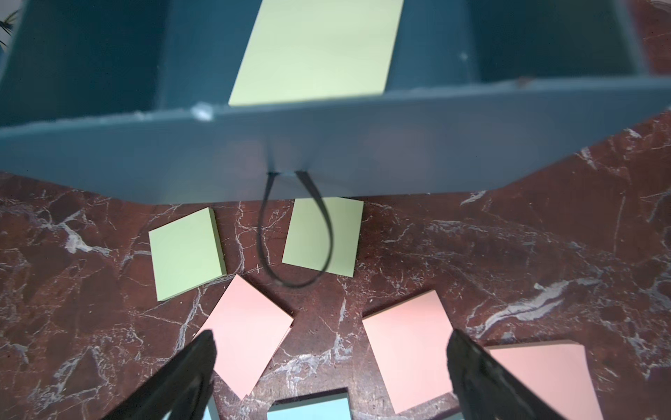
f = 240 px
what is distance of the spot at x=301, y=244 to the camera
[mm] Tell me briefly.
The spot at x=301, y=244 appears at a camera distance of 259mm.
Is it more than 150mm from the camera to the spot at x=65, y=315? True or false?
true
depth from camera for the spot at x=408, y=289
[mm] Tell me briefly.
The spot at x=408, y=289 has a depth from the camera of 244mm.
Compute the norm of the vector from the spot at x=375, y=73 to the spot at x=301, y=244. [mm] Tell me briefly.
The spot at x=301, y=244 lies at a distance from the spot at x=375, y=73 of about 184mm.
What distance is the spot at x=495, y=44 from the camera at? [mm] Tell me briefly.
The distance between the lens and the spot at x=495, y=44 is 110mm.
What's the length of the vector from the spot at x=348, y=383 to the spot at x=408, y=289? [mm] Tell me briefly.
The distance from the spot at x=348, y=383 to the spot at x=408, y=289 is 104mm.
